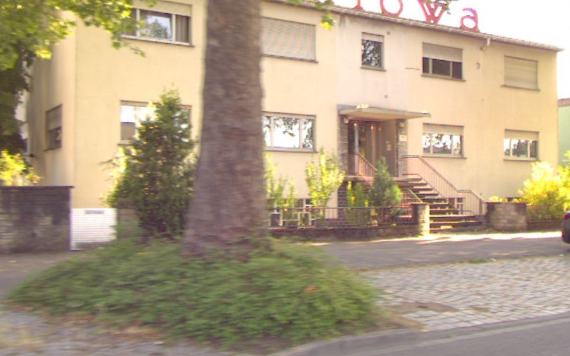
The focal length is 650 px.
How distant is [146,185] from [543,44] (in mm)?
22522

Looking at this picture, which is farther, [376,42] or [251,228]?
[376,42]

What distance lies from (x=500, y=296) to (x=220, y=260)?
4484mm

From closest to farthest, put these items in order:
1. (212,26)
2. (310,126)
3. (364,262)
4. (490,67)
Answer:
1. (212,26)
2. (364,262)
3. (310,126)
4. (490,67)

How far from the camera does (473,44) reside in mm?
28936

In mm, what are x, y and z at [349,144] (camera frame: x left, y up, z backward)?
(-2698, 1358, -27885)

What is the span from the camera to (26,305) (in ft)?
27.1

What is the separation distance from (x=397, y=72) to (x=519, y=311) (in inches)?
741

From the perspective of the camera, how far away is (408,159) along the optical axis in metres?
26.6

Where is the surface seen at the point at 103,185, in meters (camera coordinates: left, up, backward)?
(5.58, -0.23, -19.75)

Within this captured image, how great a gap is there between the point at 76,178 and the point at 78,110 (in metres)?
1.96

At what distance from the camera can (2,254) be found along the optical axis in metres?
13.5

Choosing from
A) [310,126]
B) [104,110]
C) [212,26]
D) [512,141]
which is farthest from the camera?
[512,141]

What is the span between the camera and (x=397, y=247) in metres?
16.3

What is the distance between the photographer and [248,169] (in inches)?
311

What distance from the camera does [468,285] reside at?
10478mm

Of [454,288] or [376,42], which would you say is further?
[376,42]

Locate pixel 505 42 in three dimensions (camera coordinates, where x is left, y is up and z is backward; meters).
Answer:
(-9.98, 5.91, -30.06)

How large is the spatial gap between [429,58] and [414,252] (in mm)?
18331

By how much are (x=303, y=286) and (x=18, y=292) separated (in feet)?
13.5

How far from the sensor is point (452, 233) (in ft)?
67.3

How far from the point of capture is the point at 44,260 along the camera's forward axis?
44.3ft

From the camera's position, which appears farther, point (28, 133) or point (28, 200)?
point (28, 133)
